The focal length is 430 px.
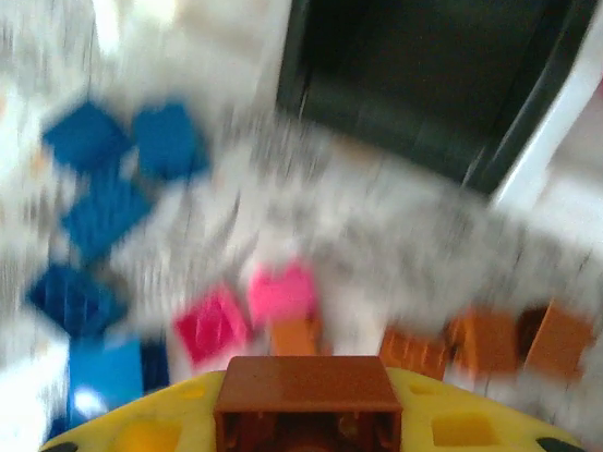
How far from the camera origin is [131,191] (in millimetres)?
244

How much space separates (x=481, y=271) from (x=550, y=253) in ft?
0.12

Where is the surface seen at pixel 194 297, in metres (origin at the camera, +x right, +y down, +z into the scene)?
(-0.061, 0.041, 0.243)

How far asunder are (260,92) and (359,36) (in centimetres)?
7.7

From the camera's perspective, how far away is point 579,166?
231 mm

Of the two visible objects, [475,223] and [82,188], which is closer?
[475,223]

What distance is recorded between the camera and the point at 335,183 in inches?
9.81

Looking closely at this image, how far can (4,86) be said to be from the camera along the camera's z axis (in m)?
0.30

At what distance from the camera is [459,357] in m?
0.20

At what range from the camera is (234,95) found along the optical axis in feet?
0.89

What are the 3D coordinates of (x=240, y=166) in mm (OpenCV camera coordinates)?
(-37, -36, 260)

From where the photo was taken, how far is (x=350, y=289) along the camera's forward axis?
0.765 feet

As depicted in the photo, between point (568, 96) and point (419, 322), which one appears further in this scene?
point (419, 322)

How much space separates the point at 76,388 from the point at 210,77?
198mm

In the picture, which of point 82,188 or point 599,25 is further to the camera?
point 82,188

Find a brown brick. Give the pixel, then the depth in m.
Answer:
(308, 412), 0.073 m

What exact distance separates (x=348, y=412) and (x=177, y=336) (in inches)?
6.48

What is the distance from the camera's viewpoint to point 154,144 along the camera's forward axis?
0.23m
